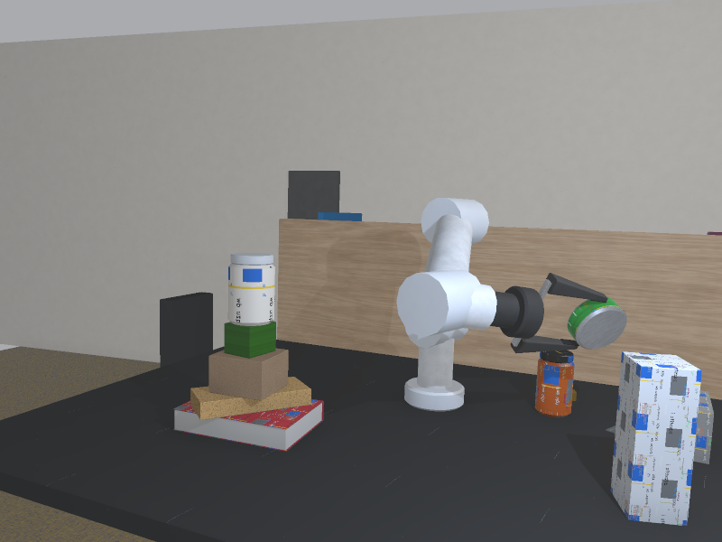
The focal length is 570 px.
Input: Estimate the true distance between the point at <259, 390> and the jar at <251, 289>. Give it in metres. Return JSON.
Output: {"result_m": 0.159}
Input: Estimate the true distance between the point at <607, 318> and the box at <250, 340>. Give it in metres. Return JSON.
Output: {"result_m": 0.555}
Input: Estimate the true distance between the point at <491, 303> and the point at <582, 387>. Give it in metres. Return JSON.
Output: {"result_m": 0.567}
Input: Estimate the true distance between the point at <492, 290> and the point at <603, 455>. Give it in metres. Return JSON.
Output: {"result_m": 0.325}
